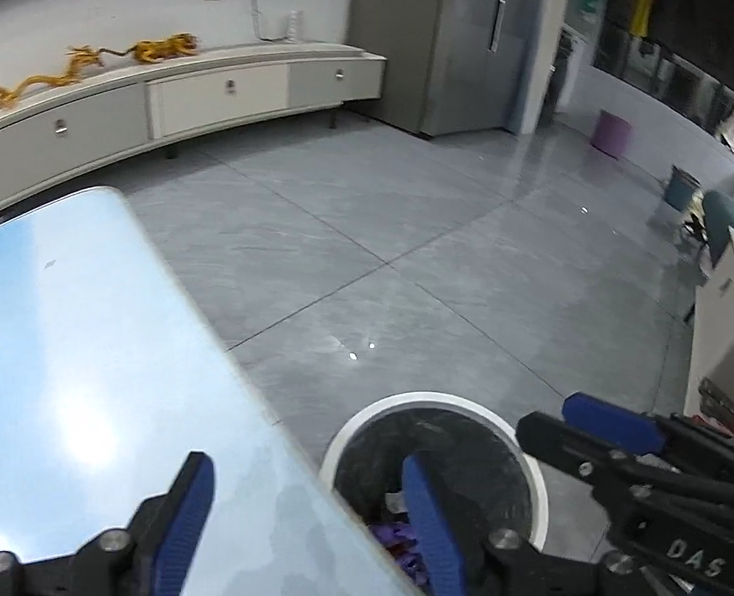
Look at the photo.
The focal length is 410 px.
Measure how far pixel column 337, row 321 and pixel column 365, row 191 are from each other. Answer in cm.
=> approximately 65.8 cm
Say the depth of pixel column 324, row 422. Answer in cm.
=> approximately 69.9 cm
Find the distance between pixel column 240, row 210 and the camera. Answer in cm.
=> approximately 118.7 cm
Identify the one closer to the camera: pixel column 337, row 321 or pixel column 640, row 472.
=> pixel column 640, row 472
